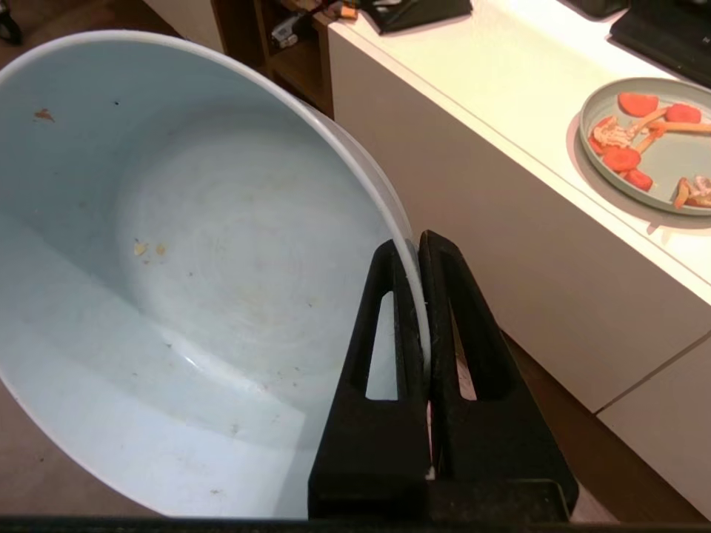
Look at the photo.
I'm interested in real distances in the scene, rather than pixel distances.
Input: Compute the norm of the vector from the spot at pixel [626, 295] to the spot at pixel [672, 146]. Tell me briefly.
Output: roughly 17.3 centimetres
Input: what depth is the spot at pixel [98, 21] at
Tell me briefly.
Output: Maybe 144.7 centimetres.
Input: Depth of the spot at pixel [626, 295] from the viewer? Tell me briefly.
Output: It's 48.1 centimetres away.
